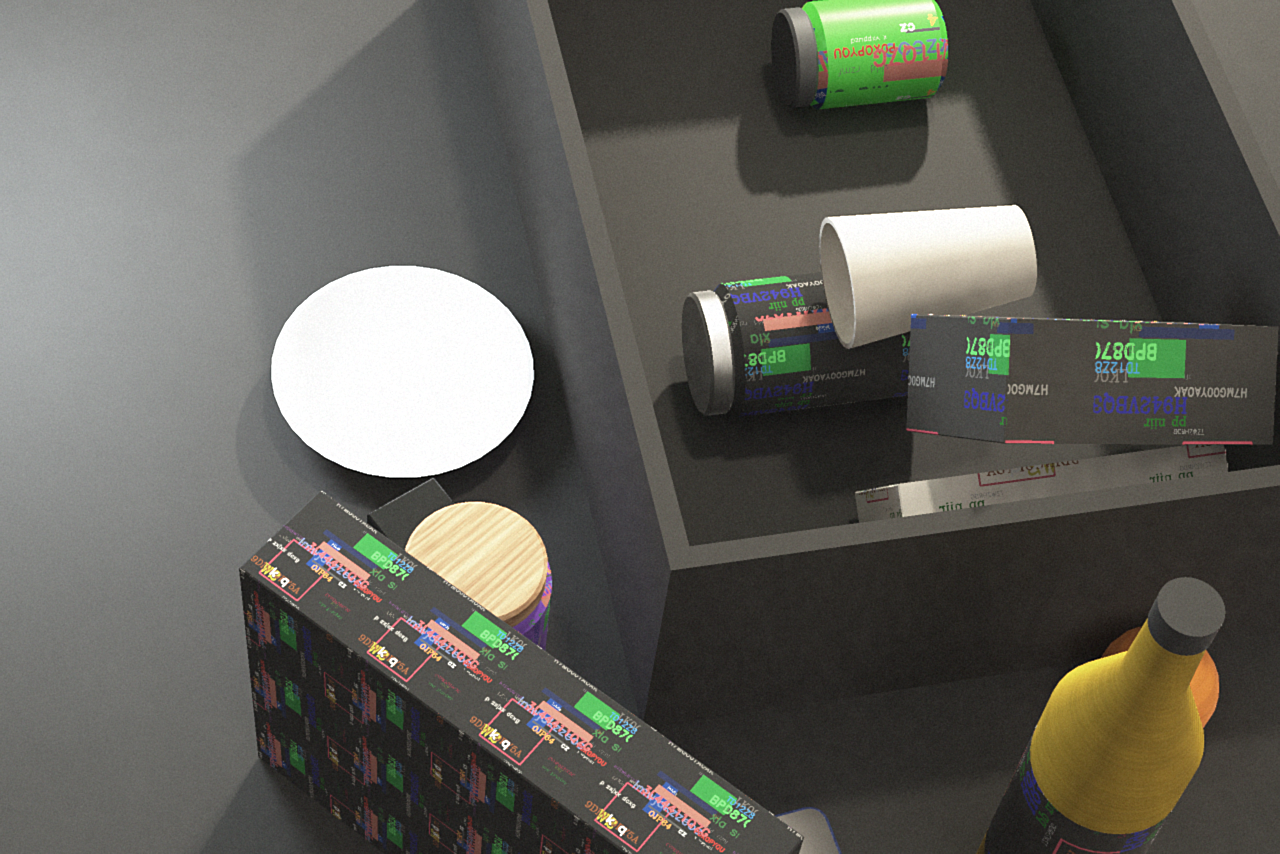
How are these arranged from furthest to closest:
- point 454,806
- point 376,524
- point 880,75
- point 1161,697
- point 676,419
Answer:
point 880,75
point 676,419
point 376,524
point 454,806
point 1161,697

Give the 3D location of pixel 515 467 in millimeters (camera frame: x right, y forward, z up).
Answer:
(-74, 1417, -24)

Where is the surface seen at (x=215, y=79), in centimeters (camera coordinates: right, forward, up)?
(-27.9, 157.0, 22.8)

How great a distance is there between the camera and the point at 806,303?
4.591ft

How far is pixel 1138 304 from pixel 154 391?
61.8 cm

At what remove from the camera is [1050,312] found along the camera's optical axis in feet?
4.968

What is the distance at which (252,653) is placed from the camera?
1.197 m

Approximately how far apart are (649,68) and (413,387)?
1.011 feet

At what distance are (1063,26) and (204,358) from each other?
62.1 centimetres

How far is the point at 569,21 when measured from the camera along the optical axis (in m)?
1.623

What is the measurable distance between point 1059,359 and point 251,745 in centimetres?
48.1

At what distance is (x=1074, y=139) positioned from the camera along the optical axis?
5.251 ft

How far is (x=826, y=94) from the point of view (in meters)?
1.556

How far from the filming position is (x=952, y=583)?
1.260 metres

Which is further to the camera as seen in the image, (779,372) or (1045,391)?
(779,372)

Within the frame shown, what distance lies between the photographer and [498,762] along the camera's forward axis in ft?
3.574

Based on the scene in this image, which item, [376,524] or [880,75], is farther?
[880,75]
